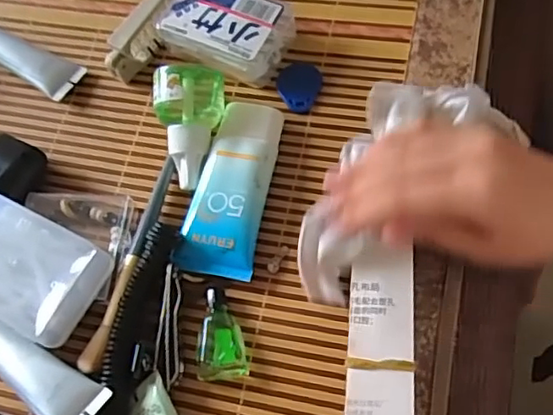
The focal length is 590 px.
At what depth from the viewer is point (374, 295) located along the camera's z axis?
31.9cm

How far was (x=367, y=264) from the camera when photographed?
0.324 metres

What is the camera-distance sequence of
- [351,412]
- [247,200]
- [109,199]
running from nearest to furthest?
[351,412] → [247,200] → [109,199]

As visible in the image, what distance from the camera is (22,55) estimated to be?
430 mm

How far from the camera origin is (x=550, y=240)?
1.032 ft

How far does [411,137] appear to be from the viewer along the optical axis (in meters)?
0.333

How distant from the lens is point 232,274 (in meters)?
0.348

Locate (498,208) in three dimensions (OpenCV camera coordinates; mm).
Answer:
(117, 1, 304)

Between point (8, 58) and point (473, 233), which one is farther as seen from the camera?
point (8, 58)

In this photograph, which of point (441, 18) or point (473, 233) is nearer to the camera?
point (473, 233)

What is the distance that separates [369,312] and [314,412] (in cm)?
6.2

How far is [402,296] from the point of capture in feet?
1.040

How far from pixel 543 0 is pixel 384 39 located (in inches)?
5.49

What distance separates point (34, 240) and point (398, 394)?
0.721ft

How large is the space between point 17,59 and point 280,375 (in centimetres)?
29.2

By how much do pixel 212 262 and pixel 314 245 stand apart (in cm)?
6.4

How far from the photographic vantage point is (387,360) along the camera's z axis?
0.302m

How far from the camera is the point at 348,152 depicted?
0.363m

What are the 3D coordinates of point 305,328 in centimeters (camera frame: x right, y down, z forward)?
(1.7, 7.0, 33.5)

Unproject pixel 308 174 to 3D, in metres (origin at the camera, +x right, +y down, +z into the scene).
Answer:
(0.022, -0.021, 0.379)

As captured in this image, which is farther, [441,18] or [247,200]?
[441,18]

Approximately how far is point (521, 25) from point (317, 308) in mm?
263

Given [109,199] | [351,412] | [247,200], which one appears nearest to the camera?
[351,412]
